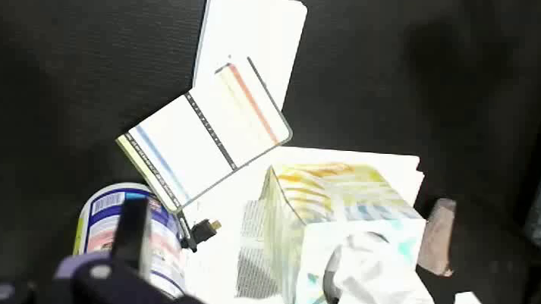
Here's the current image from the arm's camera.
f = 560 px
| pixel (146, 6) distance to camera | 51.1 cm |
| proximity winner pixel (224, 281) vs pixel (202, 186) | pixel (202, 186) |
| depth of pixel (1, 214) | 55.1 cm |
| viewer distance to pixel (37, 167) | 54.2 cm |
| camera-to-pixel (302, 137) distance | 60.3 cm |
